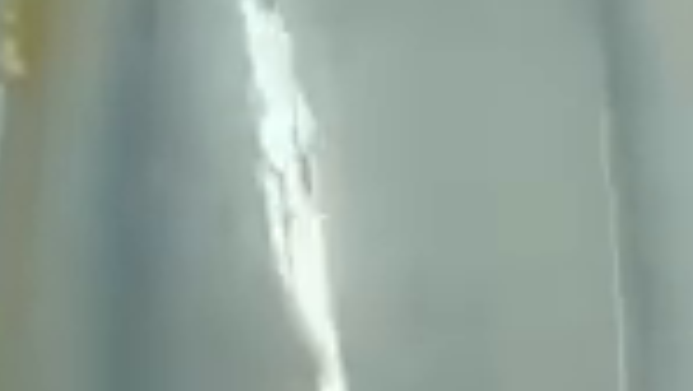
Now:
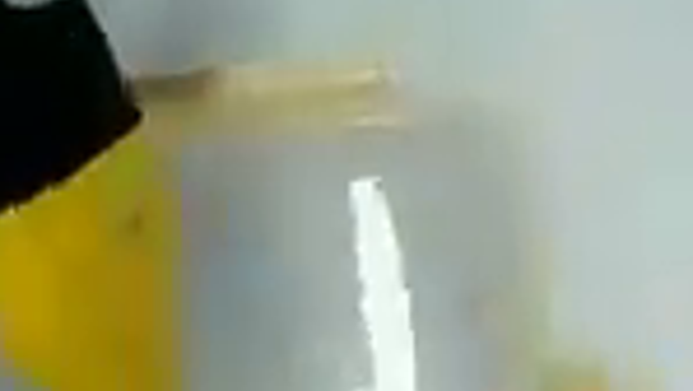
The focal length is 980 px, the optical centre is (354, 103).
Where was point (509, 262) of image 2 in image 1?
out of view
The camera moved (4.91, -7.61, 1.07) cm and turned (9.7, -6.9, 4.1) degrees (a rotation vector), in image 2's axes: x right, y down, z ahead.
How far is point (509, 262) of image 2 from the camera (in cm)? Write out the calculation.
Match in image 1: out of view, so can't triangulate
Depth ≈ 23.4 cm
